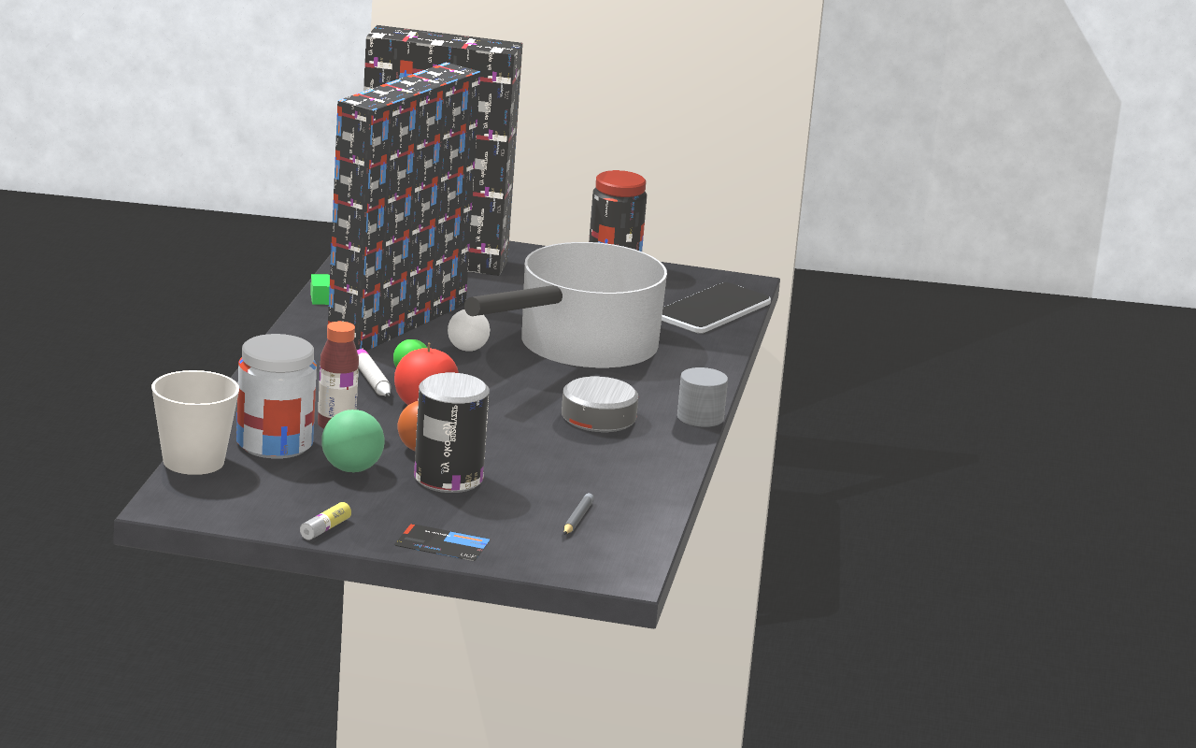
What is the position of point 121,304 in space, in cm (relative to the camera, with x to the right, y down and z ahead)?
(-97.9, -14.3, 596.2)

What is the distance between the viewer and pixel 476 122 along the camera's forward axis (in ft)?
11.41

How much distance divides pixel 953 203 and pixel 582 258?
296.0 centimetres

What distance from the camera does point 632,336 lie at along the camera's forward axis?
341.6 cm

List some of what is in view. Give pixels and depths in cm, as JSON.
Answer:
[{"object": "pot", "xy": [586, 315], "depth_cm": 339.0}, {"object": "marker", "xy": [373, 374], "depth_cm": 330.3}]

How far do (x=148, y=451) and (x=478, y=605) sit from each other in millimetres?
1419

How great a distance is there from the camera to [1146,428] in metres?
5.77

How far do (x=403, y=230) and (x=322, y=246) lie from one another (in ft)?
9.79

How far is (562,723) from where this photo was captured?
4.12m

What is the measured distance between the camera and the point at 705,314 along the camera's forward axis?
3579 mm

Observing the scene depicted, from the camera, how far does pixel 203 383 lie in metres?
3.10

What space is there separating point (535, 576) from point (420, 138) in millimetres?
690

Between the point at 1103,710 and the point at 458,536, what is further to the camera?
the point at 1103,710

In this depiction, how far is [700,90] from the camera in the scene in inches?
146.98

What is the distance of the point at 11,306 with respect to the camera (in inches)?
232.58

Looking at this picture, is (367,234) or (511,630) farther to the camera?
(511,630)

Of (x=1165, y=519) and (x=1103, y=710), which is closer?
(x=1103, y=710)

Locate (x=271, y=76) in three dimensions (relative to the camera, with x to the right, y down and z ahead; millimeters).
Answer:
(-718, -655, 6387)
